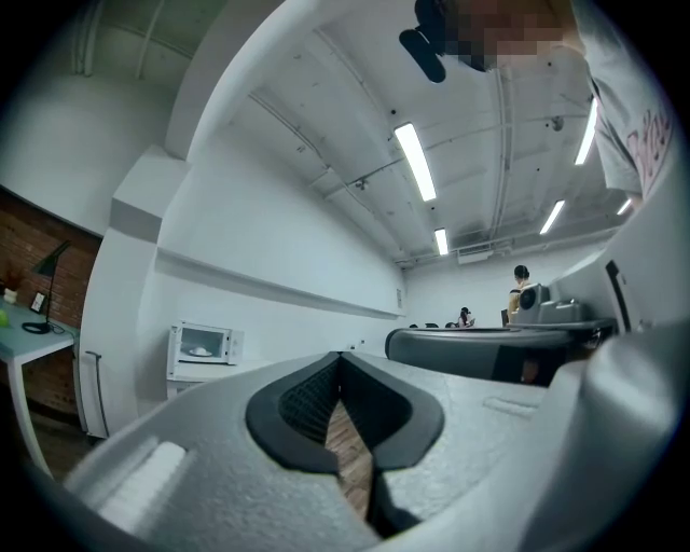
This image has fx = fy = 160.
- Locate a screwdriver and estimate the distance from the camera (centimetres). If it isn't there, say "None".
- None
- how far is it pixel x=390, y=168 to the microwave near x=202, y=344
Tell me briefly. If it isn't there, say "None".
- Estimated: 305 cm.
